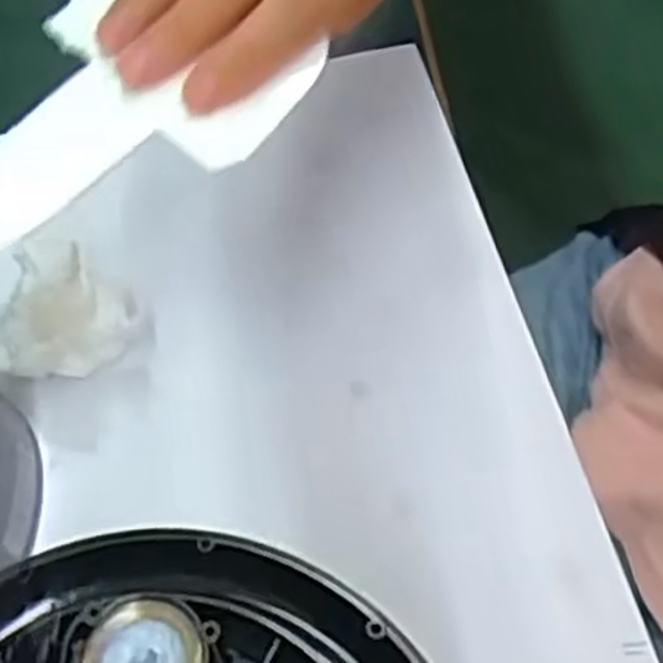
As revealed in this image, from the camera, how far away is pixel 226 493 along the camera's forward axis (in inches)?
13.54

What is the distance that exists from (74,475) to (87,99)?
135 millimetres

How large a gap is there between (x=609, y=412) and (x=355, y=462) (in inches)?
5.27

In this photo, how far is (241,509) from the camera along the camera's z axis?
342 millimetres

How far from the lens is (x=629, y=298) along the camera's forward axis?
441 mm

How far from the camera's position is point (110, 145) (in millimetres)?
274

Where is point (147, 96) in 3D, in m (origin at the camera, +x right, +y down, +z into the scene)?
(-0.055, -0.070, 0.280)

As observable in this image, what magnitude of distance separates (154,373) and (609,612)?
0.555ft

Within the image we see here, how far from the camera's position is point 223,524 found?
0.340 m

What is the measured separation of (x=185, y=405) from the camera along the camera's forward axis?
354mm

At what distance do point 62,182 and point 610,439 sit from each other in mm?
256

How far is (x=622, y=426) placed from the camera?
1.374ft

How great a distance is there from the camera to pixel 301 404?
1.164 feet

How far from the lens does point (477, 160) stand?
1256 millimetres

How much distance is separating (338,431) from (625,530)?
128 millimetres

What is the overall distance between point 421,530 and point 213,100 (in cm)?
15.8

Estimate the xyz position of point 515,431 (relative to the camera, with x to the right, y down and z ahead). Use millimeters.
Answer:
(62, 33, 345)

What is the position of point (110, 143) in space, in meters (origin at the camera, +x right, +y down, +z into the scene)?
(-0.064, -0.054, 0.274)
